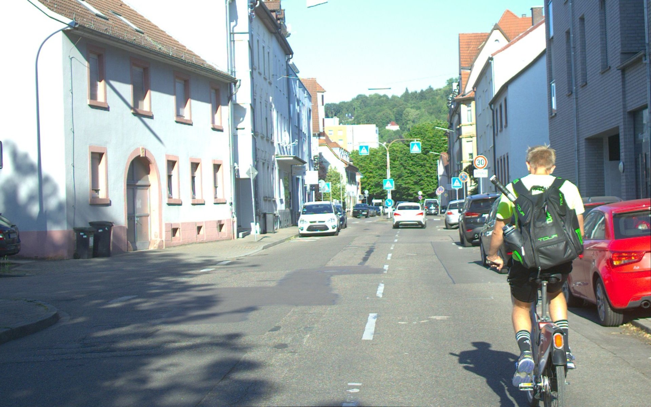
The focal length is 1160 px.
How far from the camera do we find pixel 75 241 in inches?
1320

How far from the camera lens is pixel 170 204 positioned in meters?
40.7

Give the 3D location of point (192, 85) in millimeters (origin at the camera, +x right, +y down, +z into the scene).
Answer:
(-4937, -4242, 43698)

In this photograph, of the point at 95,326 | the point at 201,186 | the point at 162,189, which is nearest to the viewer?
the point at 95,326

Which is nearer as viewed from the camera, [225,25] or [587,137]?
[587,137]

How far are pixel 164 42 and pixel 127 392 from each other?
34.7 m

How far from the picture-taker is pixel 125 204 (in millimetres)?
36832

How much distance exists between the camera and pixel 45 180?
33.7 m

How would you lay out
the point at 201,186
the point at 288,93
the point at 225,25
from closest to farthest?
the point at 201,186, the point at 225,25, the point at 288,93

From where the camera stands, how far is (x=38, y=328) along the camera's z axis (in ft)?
47.7

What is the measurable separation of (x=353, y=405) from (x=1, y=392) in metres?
3.38

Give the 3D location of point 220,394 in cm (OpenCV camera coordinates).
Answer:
(-82, 154, 923)

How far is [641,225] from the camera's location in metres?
13.4

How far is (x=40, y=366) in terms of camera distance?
1167 cm

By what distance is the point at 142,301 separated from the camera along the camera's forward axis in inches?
756

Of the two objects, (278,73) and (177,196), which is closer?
(177,196)

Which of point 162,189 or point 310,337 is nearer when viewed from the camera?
point 310,337

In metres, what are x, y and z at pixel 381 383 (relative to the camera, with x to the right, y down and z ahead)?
(0.49, 1.53, 9.71)

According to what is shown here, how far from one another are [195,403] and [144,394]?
2.38 feet

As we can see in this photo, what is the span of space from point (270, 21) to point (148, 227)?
2409 cm

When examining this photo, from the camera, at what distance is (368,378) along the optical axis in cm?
992

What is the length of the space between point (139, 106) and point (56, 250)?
259 inches

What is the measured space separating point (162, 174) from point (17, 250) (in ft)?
34.5
